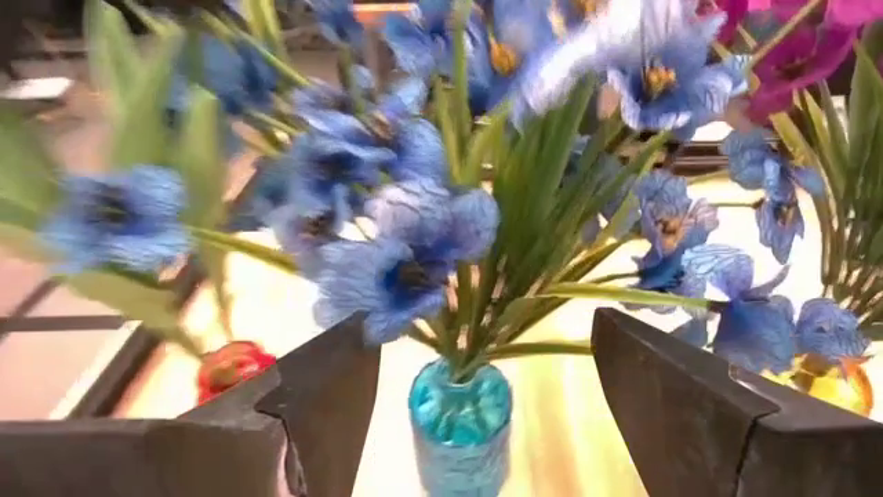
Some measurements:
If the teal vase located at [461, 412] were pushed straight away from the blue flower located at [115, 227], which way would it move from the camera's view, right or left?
Right
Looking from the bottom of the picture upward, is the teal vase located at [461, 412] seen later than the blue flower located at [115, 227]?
No
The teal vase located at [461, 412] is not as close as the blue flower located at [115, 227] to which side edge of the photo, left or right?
Left
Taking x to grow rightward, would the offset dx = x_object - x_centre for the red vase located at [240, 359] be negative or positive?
Negative
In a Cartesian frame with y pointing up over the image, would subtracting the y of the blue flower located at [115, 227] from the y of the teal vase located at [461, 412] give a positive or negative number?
Negative
